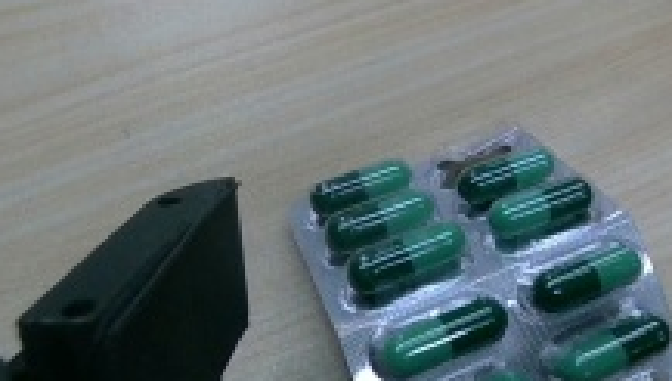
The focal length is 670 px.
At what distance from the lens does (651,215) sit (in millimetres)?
139

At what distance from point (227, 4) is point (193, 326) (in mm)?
116

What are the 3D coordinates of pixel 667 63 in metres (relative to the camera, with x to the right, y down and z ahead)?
(0.085, -0.033, 0.160)

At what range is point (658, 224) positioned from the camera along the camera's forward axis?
0.14 meters

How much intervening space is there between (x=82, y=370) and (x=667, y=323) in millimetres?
94

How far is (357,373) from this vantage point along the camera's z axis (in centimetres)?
11.3

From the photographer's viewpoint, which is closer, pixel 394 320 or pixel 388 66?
pixel 394 320

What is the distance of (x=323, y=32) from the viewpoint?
0.566 ft

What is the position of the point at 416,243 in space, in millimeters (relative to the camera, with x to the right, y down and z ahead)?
(14, 9, 117)

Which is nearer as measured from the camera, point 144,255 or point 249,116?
point 144,255

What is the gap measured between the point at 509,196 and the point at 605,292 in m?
0.03

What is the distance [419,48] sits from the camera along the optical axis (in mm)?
168

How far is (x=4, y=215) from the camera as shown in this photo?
152 millimetres

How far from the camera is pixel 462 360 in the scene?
112 mm

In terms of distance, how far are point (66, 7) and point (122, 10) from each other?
14 millimetres

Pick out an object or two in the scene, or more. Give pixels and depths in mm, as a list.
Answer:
- blister pack [500, 317]: 113 mm

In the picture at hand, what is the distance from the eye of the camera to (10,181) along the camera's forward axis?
156 millimetres

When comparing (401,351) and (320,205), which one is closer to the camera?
(401,351)
